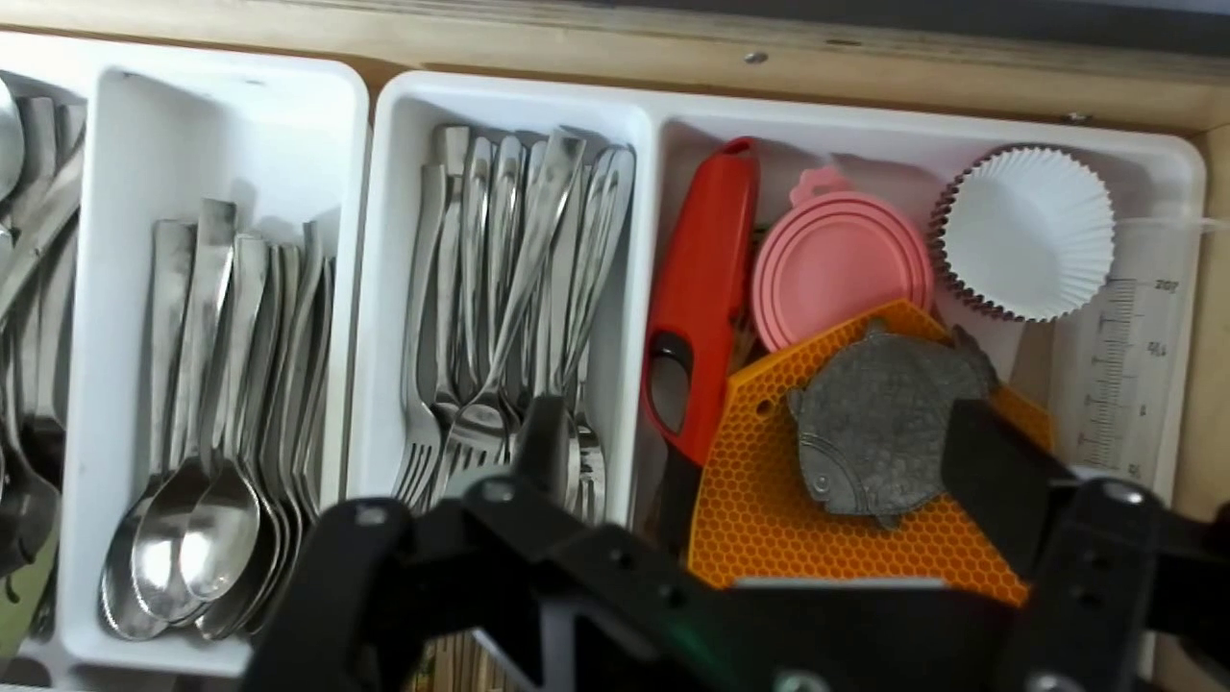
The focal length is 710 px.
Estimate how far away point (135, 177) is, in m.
0.336
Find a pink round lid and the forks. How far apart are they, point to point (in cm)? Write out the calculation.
Pink round lid: pixel (840, 270), depth ≈ 33.2 cm
Forks: pixel (481, 424), depth ≈ 33.9 cm
Gap in the image plane ≈ 18.5 cm
Depth gap = 33.9 − 33.2 = 0.7 cm
Total distance = √(gap in the image plane² + depth gap²) = √(18.5² + 0.7²) = 18.5 cm
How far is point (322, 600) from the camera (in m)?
0.090
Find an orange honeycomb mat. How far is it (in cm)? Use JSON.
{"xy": [758, 500], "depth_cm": 32.6}
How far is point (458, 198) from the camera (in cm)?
34.2
